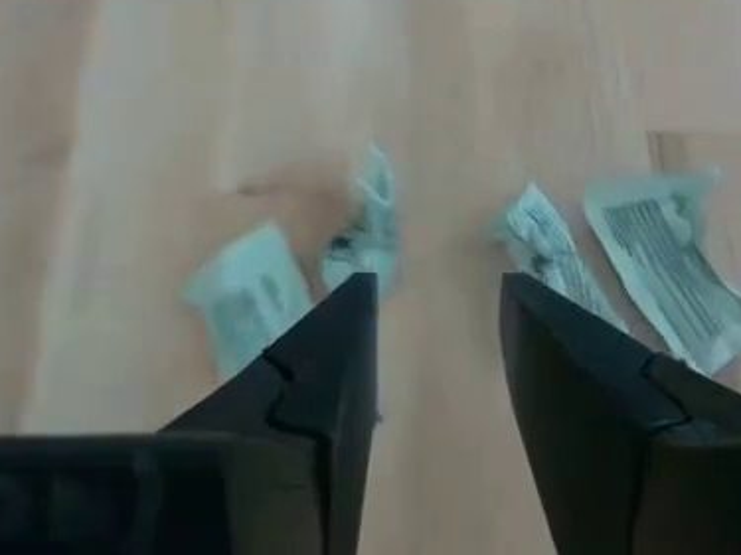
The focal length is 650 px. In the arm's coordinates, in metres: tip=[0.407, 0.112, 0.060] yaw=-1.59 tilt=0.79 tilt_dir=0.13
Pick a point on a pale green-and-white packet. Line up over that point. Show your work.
Pale green-and-white packet: pixel (714, 322)
Going straight down, the gripper lands at: (470, 369)
Gap right in the picture ~ 0.062 m
Gap up in the picture ~ 0.010 m
Picture right, in the arm's axes = (cos(yaw), sin(yaw)) = (cos(-1.59), sin(-1.59)) = (-0.019, -1.000)
Picture up, in the arm's axes = (-sin(yaw), cos(yaw)) = (1.000, -0.019)
Move = gap right * picture right + gap up * picture up = 0.062 * (-0.019, -1.000) + 0.010 * (1.000, -0.019) = (0.009, -0.062) m
New position = tip + move = (0.407, 0.112) + (0.009, -0.062) = (0.416, 0.050) m
Distance to move = sqrt(0.009**2 + (-0.062)**2) = 0.063 m
Lined up to begin with (within 0.02 m)? 0.063 >= 0.02, so no
